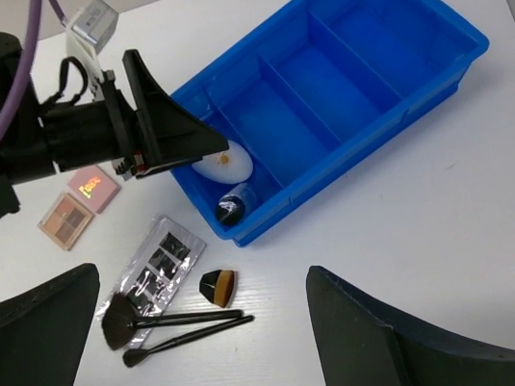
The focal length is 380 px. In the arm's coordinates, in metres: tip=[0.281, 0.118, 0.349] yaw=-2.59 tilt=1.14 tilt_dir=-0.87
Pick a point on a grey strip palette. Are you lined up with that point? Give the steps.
Grey strip palette: at (154, 267)
Going straight down, the gripper lands at: (294, 306)
Gap right in the picture ~ -0.186 m
Gap up in the picture ~ 0.053 m
Picture right, in the arm's axes = (cos(yaw), sin(yaw)) = (cos(-2.59), sin(-2.59)) = (-0.852, -0.524)
Picture up, in the arm's axes = (-sin(yaw), cos(yaw)) = (0.524, -0.852)
Move = gap right * picture right + gap up * picture up = -0.186 * (-0.852, -0.524) + 0.053 * (0.524, -0.852) = (0.186, 0.052) m
Target = tip + move = (0.281, 0.118) + (0.186, 0.052) = (0.467, 0.170) m
Distance to move = sqrt(0.186**2 + 0.052**2) = 0.193 m
Lined up (within 0.02 m)? 0.193 >= 0.02, so no
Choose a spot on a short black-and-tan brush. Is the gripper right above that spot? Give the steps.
Short black-and-tan brush: at (218, 284)
Going straight down, the gripper lands at: (294, 306)
Gap right in the picture ~ -0.090 m
Gap up in the picture ~ 0.026 m
Picture right, in the arm's axes = (cos(yaw), sin(yaw)) = (cos(-2.59), sin(-2.59)) = (-0.852, -0.524)
Picture up, in the arm's axes = (-sin(yaw), cos(yaw)) = (0.524, -0.852)
Move = gap right * picture right + gap up * picture up = -0.090 * (-0.852, -0.524) + 0.026 * (0.524, -0.852) = (0.090, 0.025) m
Target = tip + move = (0.281, 0.118) + (0.090, 0.025) = (0.371, 0.143) m
Distance to move = sqrt(0.090**2 + 0.025**2) = 0.093 m
Lined up (within 0.02 m)? 0.093 >= 0.02, so no
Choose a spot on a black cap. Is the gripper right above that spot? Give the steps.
Black cap: at (233, 206)
Going straight down, the gripper lands at: (294, 306)
Gap right in the picture ~ -0.055 m
Gap up in the picture ~ 0.108 m
Picture right, in the arm's axes = (cos(yaw), sin(yaw)) = (cos(-2.59), sin(-2.59)) = (-0.852, -0.524)
Picture up, in the arm's axes = (-sin(yaw), cos(yaw)) = (0.524, -0.852)
Move = gap right * picture right + gap up * picture up = -0.055 * (-0.852, -0.524) + 0.108 * (0.524, -0.852) = (0.103, -0.063) m
Target = tip + move = (0.281, 0.118) + (0.103, -0.063) = (0.384, 0.055) m
Distance to move = sqrt(0.103**2 + (-0.063)**2) = 0.121 m
Lined up (within 0.02 m)? 0.121 >= 0.02, so no
